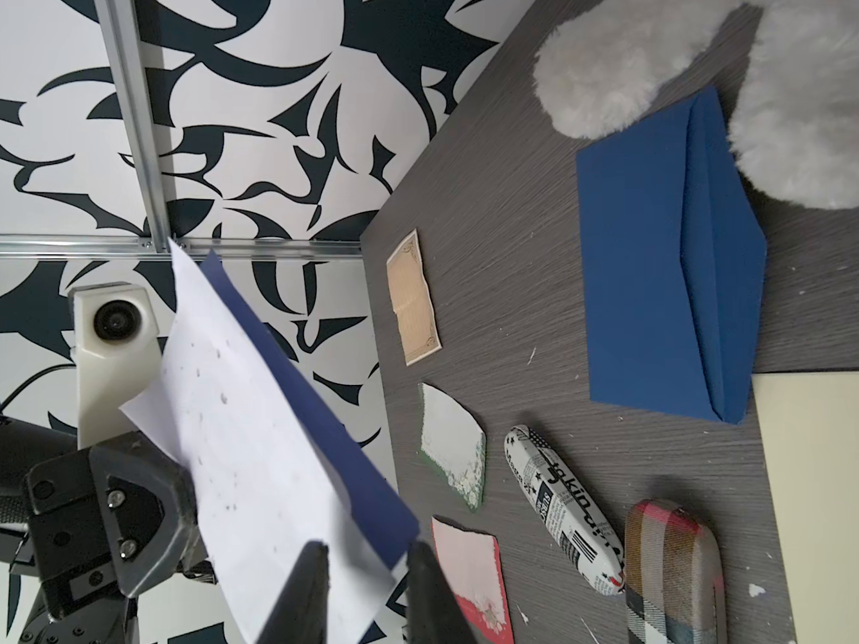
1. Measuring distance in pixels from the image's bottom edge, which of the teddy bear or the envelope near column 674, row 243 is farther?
the teddy bear
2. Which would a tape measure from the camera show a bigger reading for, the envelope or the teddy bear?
the envelope
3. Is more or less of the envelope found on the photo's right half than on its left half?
more
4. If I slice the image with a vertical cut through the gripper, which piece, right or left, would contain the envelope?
right
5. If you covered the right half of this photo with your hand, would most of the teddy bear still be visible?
no
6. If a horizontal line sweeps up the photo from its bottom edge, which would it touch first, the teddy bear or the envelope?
the envelope
